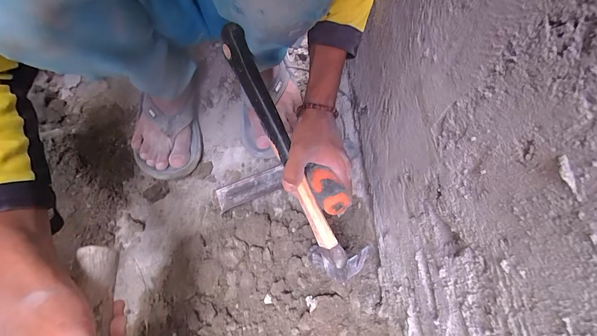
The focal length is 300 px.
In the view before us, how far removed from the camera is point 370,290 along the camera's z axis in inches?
16.88

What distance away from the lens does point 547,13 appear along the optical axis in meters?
0.131

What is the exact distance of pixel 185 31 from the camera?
0.446 meters

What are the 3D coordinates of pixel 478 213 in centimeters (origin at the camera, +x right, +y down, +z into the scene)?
(10.9, 2.7, 18.6)

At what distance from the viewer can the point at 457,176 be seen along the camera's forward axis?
8.19 inches

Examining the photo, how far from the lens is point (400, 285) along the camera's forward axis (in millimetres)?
347

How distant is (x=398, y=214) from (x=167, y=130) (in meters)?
0.395

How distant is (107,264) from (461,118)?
0.993 ft

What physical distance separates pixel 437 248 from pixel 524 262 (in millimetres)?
94

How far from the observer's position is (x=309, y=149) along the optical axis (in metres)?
0.348

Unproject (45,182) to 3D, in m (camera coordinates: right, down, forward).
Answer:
(-0.242, 0.013, 0.283)

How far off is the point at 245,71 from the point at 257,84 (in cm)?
2.1

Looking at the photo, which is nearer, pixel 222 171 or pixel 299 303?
pixel 299 303

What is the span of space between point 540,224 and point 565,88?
5.9cm

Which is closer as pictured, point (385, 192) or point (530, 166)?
point (530, 166)

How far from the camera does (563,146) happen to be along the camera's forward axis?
127mm

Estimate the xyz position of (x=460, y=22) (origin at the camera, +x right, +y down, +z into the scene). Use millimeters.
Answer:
(104, -93, 195)

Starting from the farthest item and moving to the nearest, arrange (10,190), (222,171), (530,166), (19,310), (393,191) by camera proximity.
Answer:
(222,171)
(393,191)
(10,190)
(19,310)
(530,166)

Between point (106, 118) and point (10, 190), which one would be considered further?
point (106, 118)

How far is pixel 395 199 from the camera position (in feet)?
1.120

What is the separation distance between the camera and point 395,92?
1.054 ft

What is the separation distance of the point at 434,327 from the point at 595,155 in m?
0.199

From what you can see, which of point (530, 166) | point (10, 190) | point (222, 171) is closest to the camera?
point (530, 166)
